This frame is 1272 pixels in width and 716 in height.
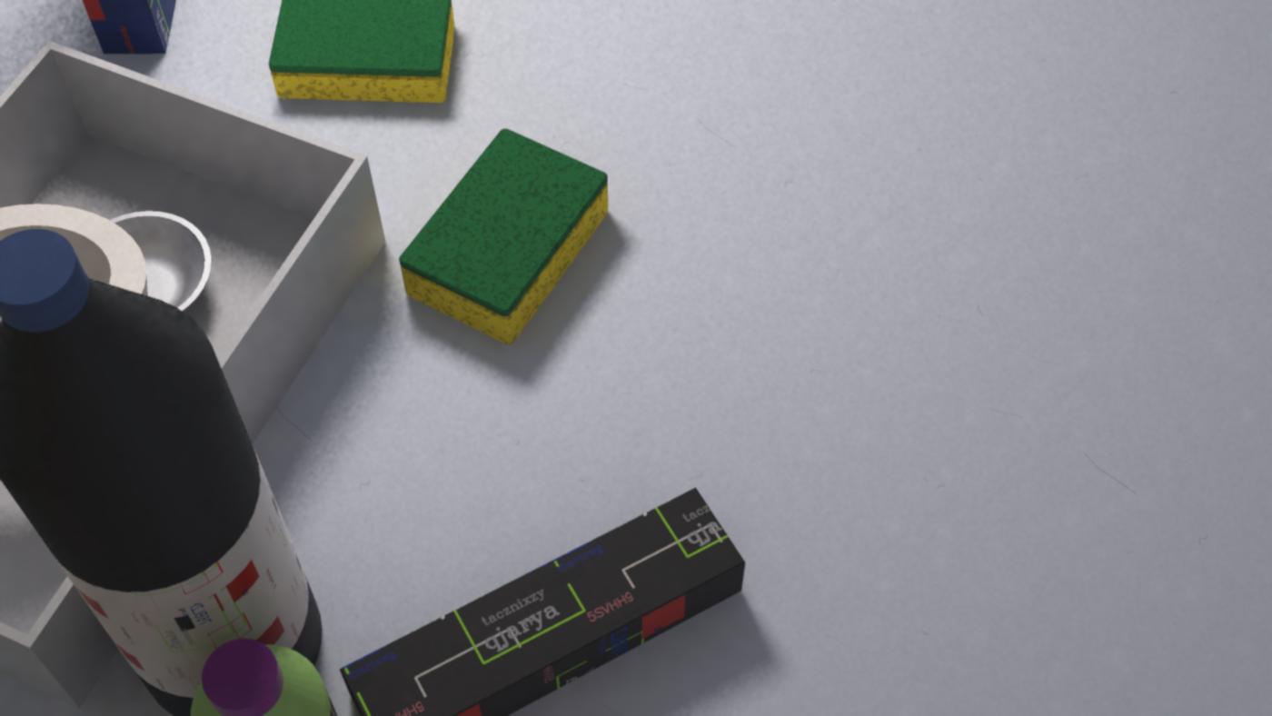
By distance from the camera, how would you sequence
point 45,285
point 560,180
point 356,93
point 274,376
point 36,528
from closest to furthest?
point 45,285
point 36,528
point 274,376
point 560,180
point 356,93

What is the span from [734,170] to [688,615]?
0.282 m

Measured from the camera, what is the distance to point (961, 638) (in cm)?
78.4

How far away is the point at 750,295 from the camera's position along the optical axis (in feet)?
2.923

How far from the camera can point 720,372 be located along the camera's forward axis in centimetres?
86.4

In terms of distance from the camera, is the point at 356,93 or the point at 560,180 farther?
the point at 356,93

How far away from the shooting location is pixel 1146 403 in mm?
855

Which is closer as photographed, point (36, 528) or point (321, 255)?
point (36, 528)

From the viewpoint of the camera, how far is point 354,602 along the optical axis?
793mm

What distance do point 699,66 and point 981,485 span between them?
12.53 inches

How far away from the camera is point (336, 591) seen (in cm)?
79.6

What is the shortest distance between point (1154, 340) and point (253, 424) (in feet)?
1.582

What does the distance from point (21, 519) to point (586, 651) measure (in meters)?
0.299

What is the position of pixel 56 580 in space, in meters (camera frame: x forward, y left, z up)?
(0.796, 0.285, -0.109)

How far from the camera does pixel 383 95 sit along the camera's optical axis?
95.9 cm

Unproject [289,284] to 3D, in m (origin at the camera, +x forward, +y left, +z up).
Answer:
(0.814, 0.175, 0.037)

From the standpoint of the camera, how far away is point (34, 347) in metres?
0.532
